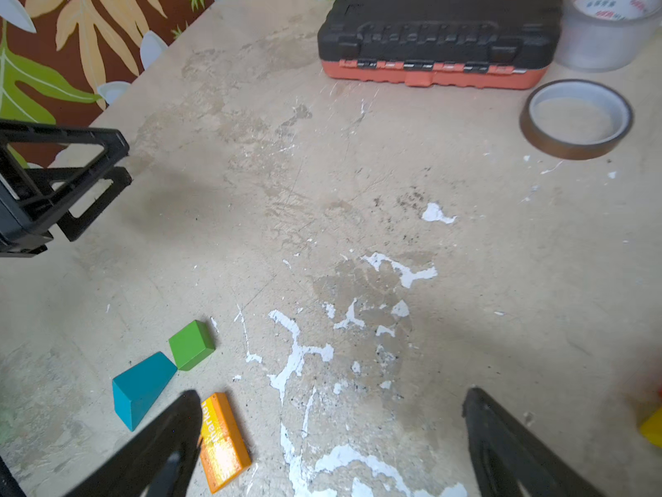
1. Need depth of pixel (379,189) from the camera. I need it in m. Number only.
0.304
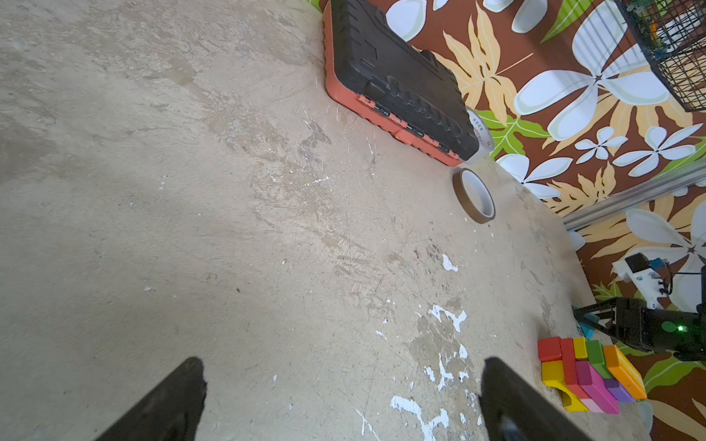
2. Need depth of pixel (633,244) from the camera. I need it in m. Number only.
0.755
